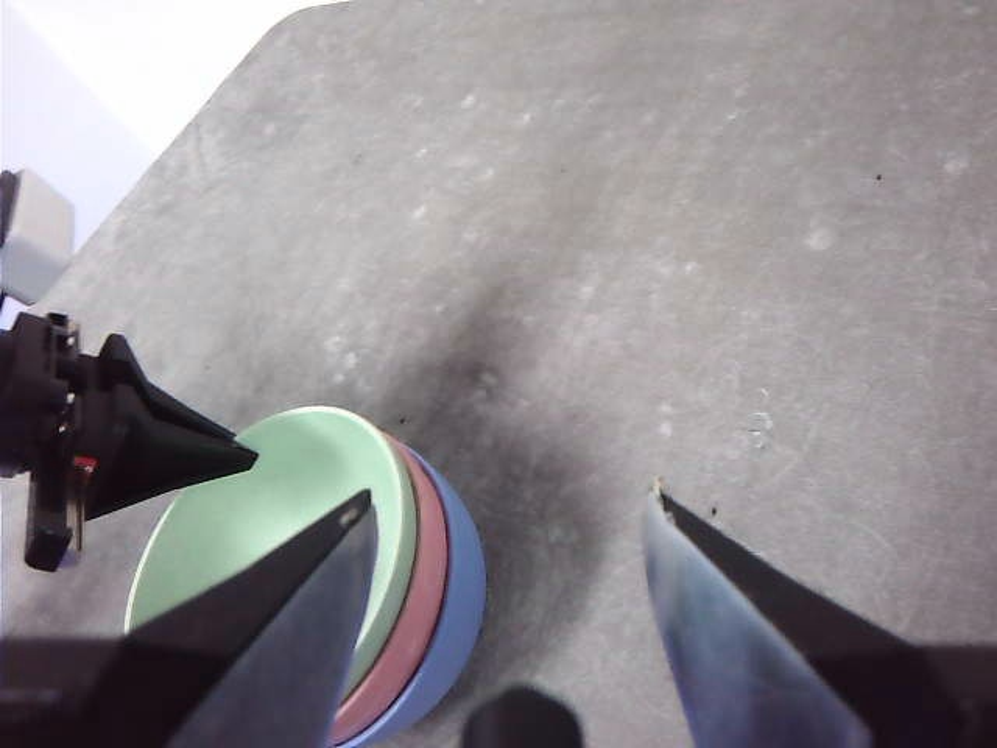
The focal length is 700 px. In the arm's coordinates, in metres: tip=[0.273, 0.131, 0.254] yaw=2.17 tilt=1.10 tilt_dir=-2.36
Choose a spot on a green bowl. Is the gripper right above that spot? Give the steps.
Green bowl: at (323, 455)
Where the gripper would land: below the image
Error right in the image ≈ -0.153 m
Error up in the image ≈ 0.138 m
Image right, in the arm's axes = (cos(yaw), sin(yaw)) = (cos(2.17), sin(2.17)) = (-0.564, 0.826)
Image up, in the arm's axes = (-sin(yaw), cos(yaw)) = (-0.826, -0.564)
Move = error right × image right + error up × image up = -0.153 × (-0.564, 0.826) + 0.138 × (-0.826, -0.564) = (-0.028, -0.204) m
New position = tip + move = (0.273, 0.131) + (-0.028, -0.204) = (0.245, -0.073) m
Distance to move = √((-0.028)² + (-0.204)²) = 0.206 m
Lined up (within 0.02 m)? 0.206 ≥ 0.02, so no
